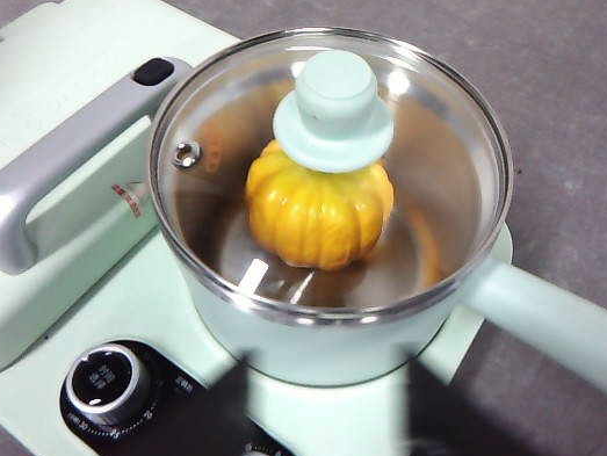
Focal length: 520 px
depth reading for the lid at [438, 182]: 10 inches
the steamer at [327, 350] camera depth: 9 inches
further back: pixel [139, 92] or pixel [522, 16]: pixel [522, 16]
